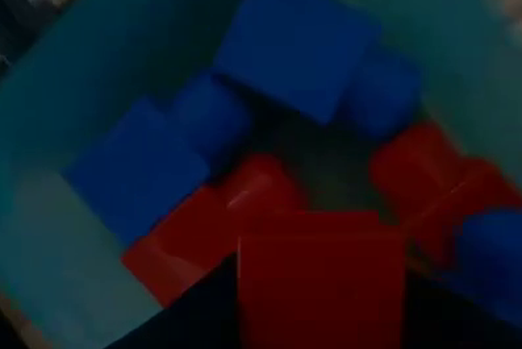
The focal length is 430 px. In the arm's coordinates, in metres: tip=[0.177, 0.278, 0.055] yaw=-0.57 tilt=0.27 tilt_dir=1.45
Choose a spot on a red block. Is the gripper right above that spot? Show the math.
Red block: at (321, 307)
Going straight down, the gripper lands at: (316, 277)
Error right in the image ≈ 0.002 m
Error up in the image ≈ 0.004 m
Image right, in the arm's axes = (cos(yaw), sin(yaw)) = (cos(-0.57), sin(-0.57)) = (0.842, -0.540)
Image up, in the arm's axes = (-sin(yaw), cos(yaw)) = (0.540, 0.842)
Move = error right · image right + error up · image up = 0.002 · (0.842, -0.540) + 0.004 · (0.540, 0.842) = (0.004, 0.002) m
Goal = tip + move = (0.177, 0.278) + (0.004, 0.002) = (0.181, 0.280) m
Distance to move = √(0.004² + 0.002²) = 0.004 m
Lined up (within 0.02 m)? 0.004 < 0.02, so yes
